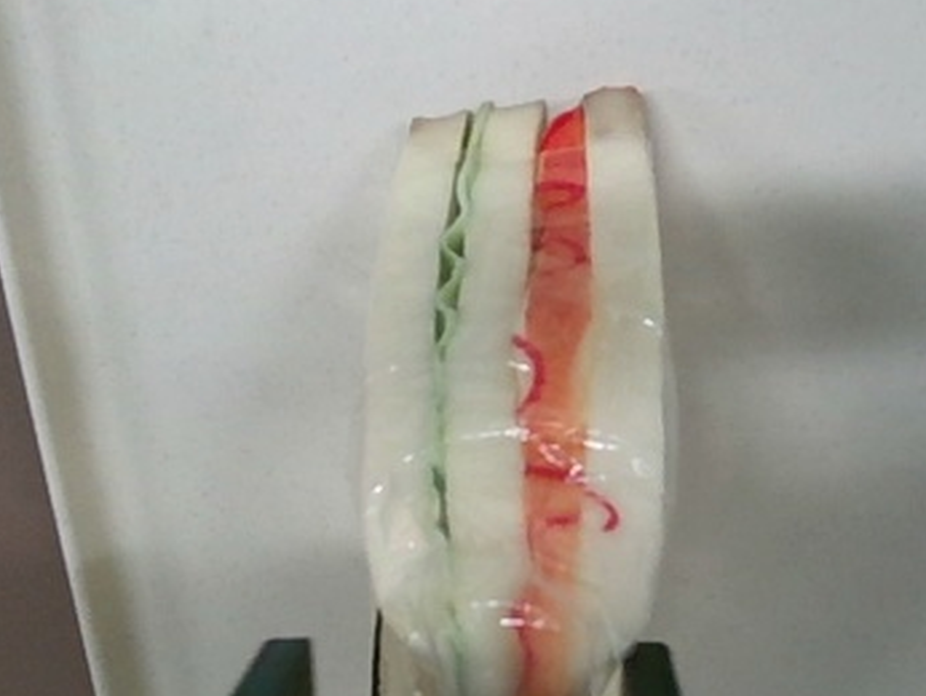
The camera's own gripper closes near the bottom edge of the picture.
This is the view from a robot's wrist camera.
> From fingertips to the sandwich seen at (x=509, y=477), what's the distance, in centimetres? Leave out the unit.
3.7
